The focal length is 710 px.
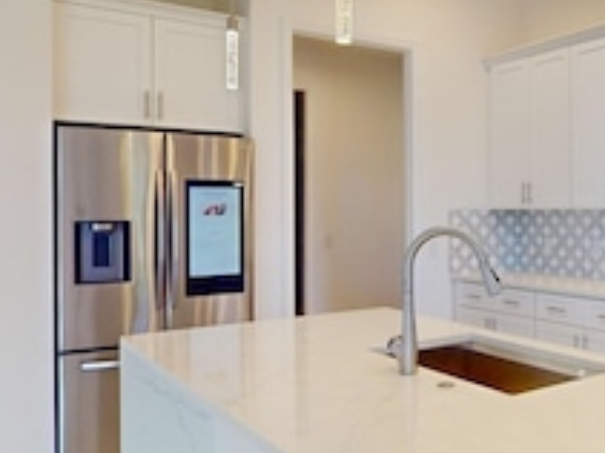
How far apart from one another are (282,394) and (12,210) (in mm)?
2536

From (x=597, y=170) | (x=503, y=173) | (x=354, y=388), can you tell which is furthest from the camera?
(x=503, y=173)

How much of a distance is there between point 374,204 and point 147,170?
8.75ft

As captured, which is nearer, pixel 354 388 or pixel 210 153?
pixel 354 388

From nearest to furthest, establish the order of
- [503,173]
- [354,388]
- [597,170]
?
[354,388], [597,170], [503,173]

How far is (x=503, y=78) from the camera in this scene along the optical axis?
4.63 metres

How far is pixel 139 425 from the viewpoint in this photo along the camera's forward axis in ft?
8.62

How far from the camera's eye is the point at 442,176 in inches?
187

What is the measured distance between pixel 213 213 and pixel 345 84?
7.94ft

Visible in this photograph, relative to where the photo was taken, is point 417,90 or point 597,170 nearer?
point 597,170

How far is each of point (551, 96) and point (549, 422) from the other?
3278 millimetres

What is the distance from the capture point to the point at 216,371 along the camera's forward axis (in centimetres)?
198

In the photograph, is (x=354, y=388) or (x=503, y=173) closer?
(x=354, y=388)

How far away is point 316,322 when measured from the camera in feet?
8.86

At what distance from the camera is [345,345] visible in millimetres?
2253

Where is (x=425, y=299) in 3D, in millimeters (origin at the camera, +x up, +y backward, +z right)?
(-497, -4775, 851)

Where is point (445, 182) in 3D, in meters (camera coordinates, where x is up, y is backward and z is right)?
(0.30, -4.76, 0.98)

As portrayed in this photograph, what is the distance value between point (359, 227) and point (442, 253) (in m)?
1.51

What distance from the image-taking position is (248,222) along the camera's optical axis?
4192 millimetres

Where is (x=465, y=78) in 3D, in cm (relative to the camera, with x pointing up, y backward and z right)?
(103, -482, 114)

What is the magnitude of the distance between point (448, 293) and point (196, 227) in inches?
67.5

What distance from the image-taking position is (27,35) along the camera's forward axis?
152 inches

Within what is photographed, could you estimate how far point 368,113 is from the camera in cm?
623
